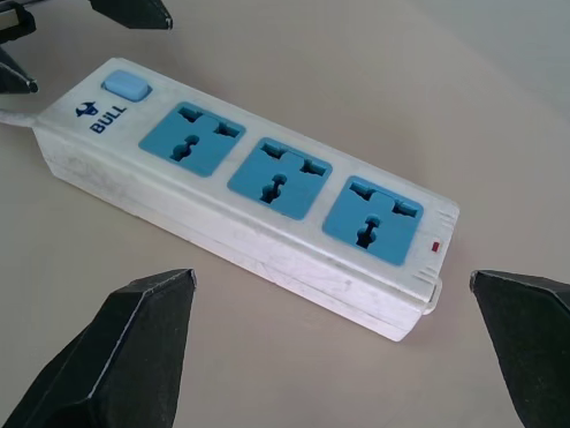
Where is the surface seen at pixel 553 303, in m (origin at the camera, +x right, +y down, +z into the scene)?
(0.045, 0.015, 0.074)

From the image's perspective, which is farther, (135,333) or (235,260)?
(235,260)

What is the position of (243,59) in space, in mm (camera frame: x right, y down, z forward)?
(-25, -95, 287)

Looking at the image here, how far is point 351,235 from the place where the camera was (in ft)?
0.59

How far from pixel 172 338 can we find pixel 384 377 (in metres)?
0.12

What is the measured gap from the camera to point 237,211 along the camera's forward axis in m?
0.18

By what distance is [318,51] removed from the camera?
30.3 centimetres

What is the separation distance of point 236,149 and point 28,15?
13.2 cm

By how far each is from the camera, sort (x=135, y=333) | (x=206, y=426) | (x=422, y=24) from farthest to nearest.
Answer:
(x=422, y=24) > (x=206, y=426) > (x=135, y=333)

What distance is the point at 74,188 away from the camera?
220 millimetres

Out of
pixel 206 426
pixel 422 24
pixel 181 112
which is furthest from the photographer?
pixel 422 24

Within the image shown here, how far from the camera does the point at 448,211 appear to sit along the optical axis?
194mm

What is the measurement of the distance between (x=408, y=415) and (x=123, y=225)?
14.8 centimetres

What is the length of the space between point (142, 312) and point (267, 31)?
272 mm

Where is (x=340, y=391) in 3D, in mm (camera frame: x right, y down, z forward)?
(22, 70, 176)

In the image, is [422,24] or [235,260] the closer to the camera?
[235,260]

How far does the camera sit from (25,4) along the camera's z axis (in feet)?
0.76

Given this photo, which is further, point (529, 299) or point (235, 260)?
point (235, 260)

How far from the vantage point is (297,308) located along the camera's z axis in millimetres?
196

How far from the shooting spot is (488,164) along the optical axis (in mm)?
258

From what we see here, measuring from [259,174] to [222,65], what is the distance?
0.12 m

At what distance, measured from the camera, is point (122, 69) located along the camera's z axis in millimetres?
219

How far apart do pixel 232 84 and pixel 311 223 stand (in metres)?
0.13
